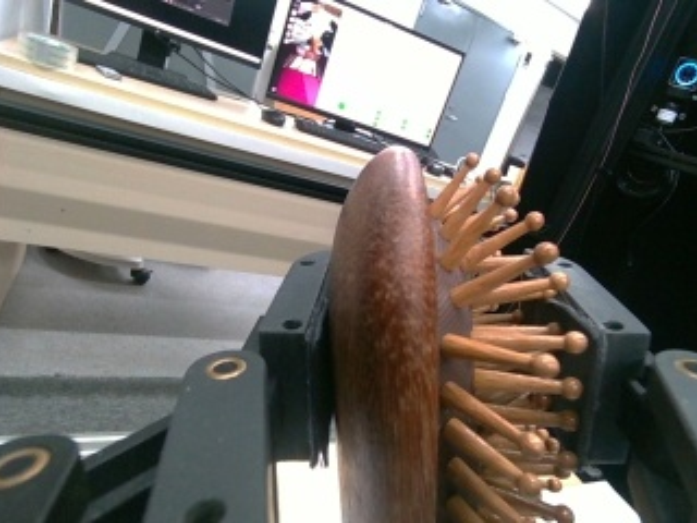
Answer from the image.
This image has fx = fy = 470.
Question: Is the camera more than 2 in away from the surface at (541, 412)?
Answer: Yes

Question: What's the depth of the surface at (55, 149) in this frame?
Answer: 43.8 in

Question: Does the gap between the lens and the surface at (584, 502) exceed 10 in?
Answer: Yes

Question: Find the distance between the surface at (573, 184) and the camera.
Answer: 49.0 in

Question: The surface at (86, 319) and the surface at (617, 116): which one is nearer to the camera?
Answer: The surface at (617, 116)

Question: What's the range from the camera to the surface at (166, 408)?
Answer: 50.4 in

